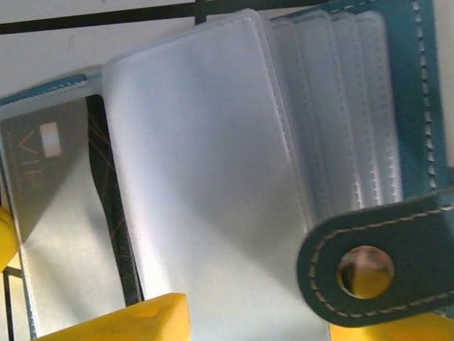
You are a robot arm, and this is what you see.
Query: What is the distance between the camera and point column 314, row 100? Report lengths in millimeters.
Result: Depth: 81 millimeters.
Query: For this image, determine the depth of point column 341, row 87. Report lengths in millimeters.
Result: About 79 millimeters from the camera.
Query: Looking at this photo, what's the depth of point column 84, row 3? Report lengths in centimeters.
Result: Roughly 12.3 centimeters.
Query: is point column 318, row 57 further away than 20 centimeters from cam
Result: no
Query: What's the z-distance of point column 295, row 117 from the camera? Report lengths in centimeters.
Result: It's roughly 8.3 centimeters from the lens.
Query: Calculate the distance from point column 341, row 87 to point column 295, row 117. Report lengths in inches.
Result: Around 0.5 inches.
